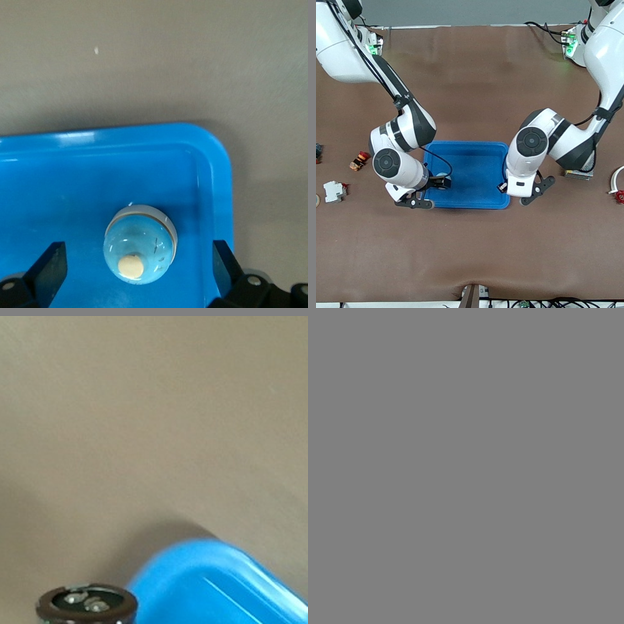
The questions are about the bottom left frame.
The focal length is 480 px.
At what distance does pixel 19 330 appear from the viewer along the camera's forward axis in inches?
10.13

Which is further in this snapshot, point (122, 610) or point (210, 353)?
point (210, 353)

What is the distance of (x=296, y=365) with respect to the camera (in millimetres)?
269

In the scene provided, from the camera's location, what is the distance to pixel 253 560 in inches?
9.29

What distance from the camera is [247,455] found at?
268 millimetres

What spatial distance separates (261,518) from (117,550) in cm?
8.2

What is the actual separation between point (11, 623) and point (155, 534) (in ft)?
0.32

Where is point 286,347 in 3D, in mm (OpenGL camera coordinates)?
(70, 65, -269)

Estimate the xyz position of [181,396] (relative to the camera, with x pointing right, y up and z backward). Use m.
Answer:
(0.014, 0.039, -0.264)

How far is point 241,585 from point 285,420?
9.4cm

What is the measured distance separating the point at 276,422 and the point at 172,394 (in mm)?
58

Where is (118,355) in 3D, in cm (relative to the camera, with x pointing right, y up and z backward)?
(-1.9, 6.0, -26.2)

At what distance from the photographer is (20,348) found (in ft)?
0.84

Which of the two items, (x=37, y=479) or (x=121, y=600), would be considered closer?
(x=121, y=600)

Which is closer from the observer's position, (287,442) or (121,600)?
(121,600)

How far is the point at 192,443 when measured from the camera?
0.27m

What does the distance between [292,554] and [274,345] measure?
0.376 ft

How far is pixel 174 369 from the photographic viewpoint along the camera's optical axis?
264 millimetres

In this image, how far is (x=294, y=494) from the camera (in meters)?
0.27

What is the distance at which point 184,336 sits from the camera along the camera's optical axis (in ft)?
0.87

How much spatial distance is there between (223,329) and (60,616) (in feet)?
0.62
